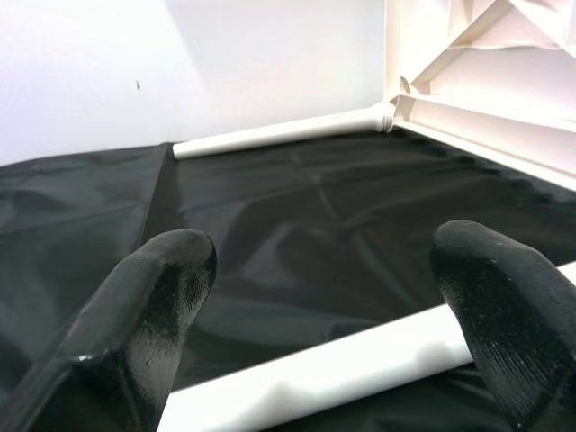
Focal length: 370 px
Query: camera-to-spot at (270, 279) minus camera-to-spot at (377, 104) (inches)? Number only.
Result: -16.0
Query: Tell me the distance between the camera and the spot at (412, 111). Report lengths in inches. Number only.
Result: 24.4
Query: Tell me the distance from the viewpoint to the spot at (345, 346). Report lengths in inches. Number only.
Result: 7.4
